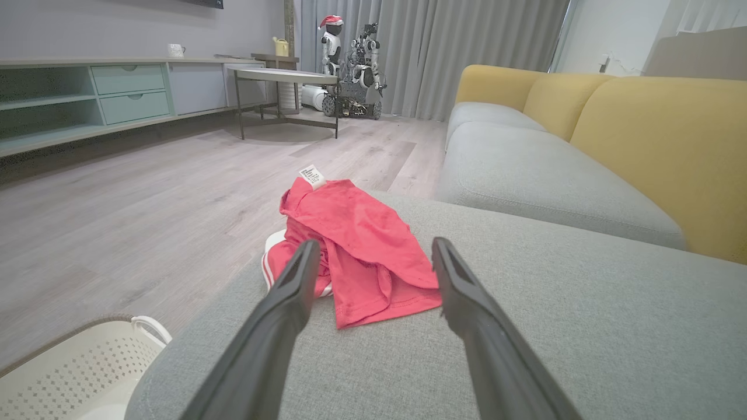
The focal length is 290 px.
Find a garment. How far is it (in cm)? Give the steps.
Pixel: (356, 250)
Endpoints: (286, 220), (434, 307)
Size in the image = √((434 − 286)² + (307 − 220)²) = 172 px
True size ≈ 18.6 cm
Depth = focal length × true size / size in the image = 290 × 18.6 / 172 = 31.4 cm
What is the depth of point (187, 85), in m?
1.868
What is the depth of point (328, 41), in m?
3.259
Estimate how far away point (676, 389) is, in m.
0.226
